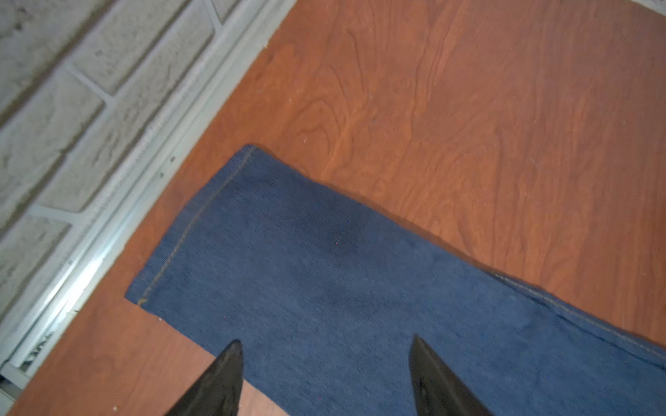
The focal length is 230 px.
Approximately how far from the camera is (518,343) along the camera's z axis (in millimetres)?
201

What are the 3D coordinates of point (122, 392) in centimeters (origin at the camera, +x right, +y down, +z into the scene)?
(-16.5, 13.4, 18.7)

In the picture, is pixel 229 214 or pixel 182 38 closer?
pixel 229 214

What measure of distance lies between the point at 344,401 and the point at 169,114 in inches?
13.10

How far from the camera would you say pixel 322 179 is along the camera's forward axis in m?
0.229

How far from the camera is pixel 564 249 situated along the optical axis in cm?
22.2

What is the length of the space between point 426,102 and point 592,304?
0.775 ft

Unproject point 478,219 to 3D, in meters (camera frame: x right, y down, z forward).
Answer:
(0.146, 0.005, 0.225)

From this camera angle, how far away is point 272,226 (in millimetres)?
217

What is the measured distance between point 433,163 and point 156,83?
305 millimetres

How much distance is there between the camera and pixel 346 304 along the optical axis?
0.667 ft

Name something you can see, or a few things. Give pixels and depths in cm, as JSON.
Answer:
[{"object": "trousers", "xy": [360, 288], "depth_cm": 20.7}]

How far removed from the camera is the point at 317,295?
0.671 ft

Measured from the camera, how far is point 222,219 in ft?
0.710

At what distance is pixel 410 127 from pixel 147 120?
290 mm

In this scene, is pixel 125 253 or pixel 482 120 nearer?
pixel 125 253

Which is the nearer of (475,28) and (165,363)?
(165,363)

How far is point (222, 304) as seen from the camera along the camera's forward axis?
0.660ft
